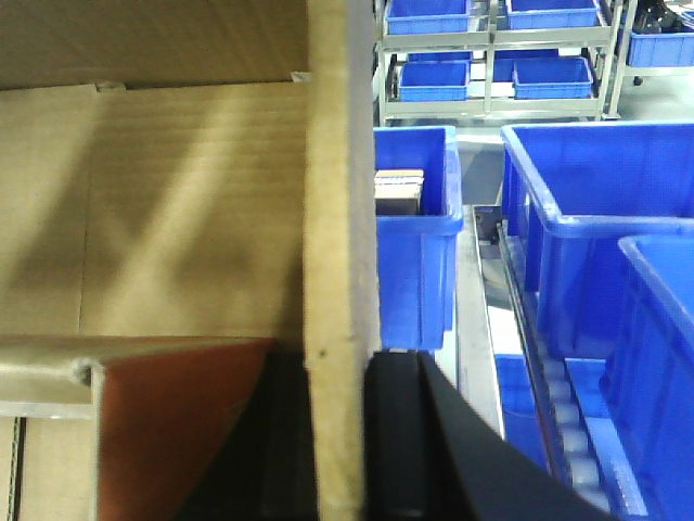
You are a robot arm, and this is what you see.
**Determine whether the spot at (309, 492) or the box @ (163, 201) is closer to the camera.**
The nearer one is the spot at (309, 492).

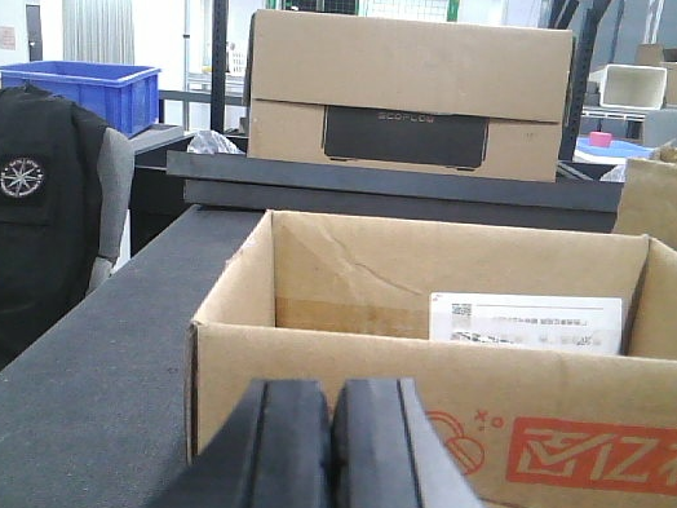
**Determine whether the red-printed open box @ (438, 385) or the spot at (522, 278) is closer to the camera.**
The nearer one is the red-printed open box @ (438, 385).

